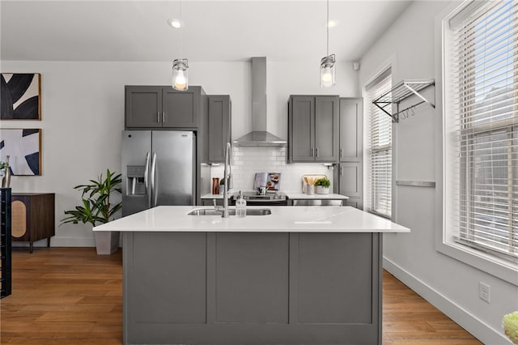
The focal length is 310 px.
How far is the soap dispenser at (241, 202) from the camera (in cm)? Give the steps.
Edge pixels: (240, 190), (240, 217)
Physical size ≈ 19.8 cm
Apparent size = 217 - 190 = 27 px
Depth = focal length * physical size / apparent size = 310 * 19.8 / 27 = 227.3 cm
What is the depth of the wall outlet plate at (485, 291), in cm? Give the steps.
Edge pixels: (484, 282), (484, 301)
Physical size ≈ 12.6 cm
Apparent size = 301 - 282 = 19 px
Depth = focal length * physical size / apparent size = 310 * 12.6 / 19 = 205.6 cm
